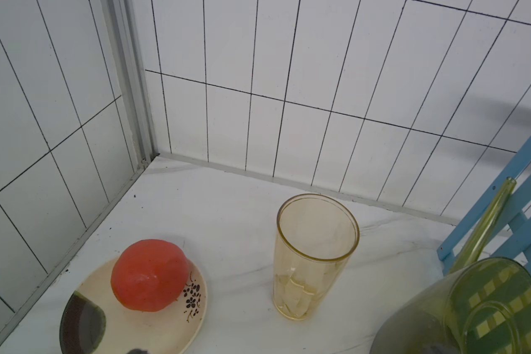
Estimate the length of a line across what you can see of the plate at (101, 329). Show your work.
True size ~ 14.8 cm
Opposite edges: (61, 319), (202, 319)
Size in the image = 202 - 61 = 141 px
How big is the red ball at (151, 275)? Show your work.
True size ~ 7.9 cm
Opposite edges: (112, 270), (187, 280)
Size in the image = sqrt((187 - 112)**2 + (280 - 270)**2) = 76 px
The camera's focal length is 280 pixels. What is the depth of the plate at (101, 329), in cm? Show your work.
Depth = focal length * true size / size in the image = 280 * 14.8 / 141 = 29.4 cm
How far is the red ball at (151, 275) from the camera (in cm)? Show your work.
Depth = focal length * true size / size in the image = 280 * 7.9 / 76 = 29.1 cm
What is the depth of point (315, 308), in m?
0.33
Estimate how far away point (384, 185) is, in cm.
52.2
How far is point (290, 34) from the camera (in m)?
0.40
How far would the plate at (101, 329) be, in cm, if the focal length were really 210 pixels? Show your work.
Depth = focal length * true size / size in the image = 210 * 14.8 / 141 = 22.0 cm
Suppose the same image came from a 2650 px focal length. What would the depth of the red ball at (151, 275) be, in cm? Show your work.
Depth = focal length * true size / size in the image = 2650 * 7.9 / 76 = 275.5 cm
